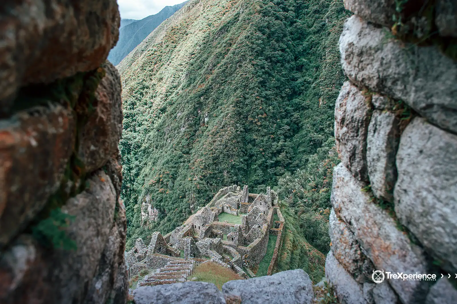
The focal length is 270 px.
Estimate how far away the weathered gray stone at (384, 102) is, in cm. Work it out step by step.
Edges: (371, 100), (394, 103)
True span ≈ 34.2 cm
Span in pixels = sqrt((394 - 371)^2 + (103 - 100)^2) = 23 px
Distance from the camera = focal length * true span / span in pixels = 270 * 34.2 / 23 = 401.5 cm
